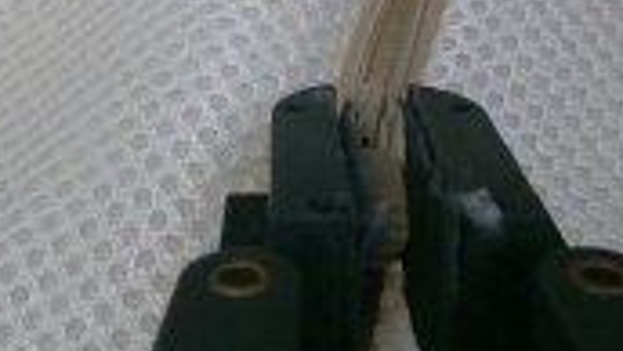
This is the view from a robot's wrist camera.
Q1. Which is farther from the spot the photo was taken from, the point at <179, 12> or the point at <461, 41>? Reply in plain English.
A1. Of the point at <179, 12> and the point at <461, 41>, the more remote from the camera is the point at <179, 12>.

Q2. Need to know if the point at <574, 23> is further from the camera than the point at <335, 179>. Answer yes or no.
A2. Yes

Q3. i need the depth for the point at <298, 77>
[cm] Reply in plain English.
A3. From where the picture was taken, the point at <298, 77> is about 11.7 cm away.

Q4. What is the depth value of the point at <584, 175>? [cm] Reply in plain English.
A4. Judging by eye, the point at <584, 175> is 11.8 cm from the camera.

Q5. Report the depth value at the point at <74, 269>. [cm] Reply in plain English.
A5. Relative to the camera, the point at <74, 269> sits at a depth of 9.9 cm.

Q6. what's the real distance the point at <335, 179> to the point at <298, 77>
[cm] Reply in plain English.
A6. The point at <298, 77> lies at a distance from the point at <335, 179> of about 3.9 cm.

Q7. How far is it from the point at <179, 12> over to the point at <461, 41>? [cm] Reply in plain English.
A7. The point at <179, 12> and the point at <461, 41> sit about 5.2 cm from each other.

